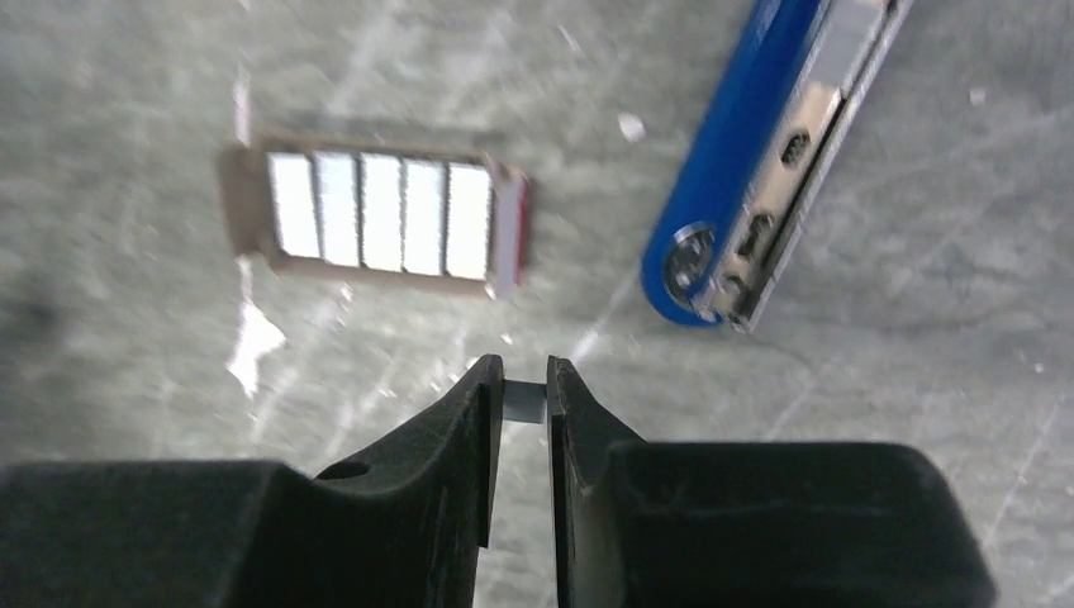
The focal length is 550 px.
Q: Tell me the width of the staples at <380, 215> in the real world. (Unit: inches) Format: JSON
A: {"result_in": 1.7}
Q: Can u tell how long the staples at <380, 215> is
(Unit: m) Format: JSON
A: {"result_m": 0.096}
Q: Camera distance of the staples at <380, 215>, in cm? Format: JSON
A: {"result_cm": 17.0}
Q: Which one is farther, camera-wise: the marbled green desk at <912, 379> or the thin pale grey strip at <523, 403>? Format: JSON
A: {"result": "marbled green desk"}
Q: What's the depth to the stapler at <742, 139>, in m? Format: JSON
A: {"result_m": 0.152}
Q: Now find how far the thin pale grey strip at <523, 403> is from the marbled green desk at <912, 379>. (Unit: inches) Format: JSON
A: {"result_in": 5.3}
